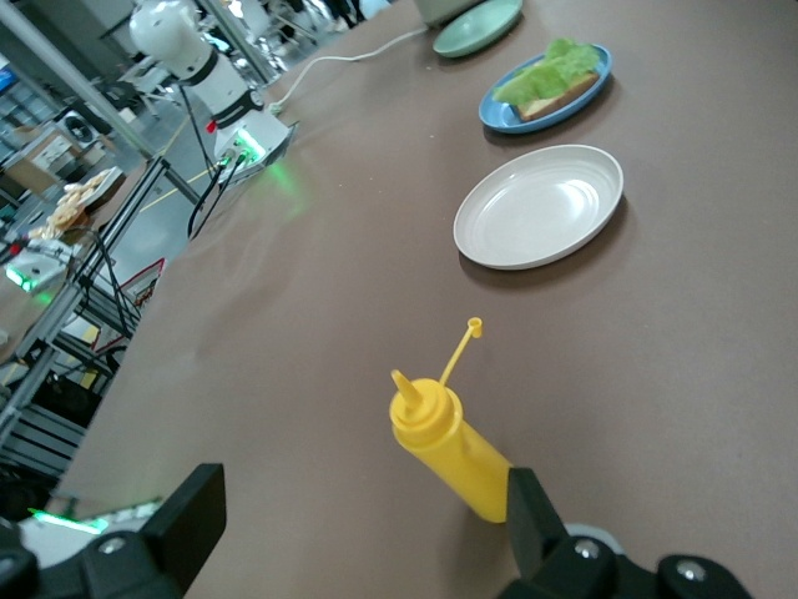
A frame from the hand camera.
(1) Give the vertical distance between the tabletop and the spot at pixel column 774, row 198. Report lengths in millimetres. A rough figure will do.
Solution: 0mm
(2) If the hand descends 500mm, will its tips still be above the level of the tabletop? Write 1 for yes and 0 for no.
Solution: 0
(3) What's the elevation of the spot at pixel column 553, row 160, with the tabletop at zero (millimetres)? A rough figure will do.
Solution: 15mm
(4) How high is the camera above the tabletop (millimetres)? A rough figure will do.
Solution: 375mm
